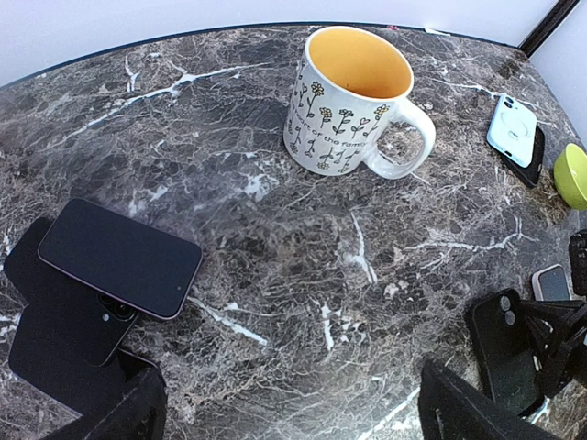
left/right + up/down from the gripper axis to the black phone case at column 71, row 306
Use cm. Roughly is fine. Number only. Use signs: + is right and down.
-18, 7
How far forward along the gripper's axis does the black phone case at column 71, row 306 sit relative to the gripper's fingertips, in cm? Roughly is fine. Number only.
10
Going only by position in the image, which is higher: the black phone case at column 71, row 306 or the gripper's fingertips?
the black phone case at column 71, row 306
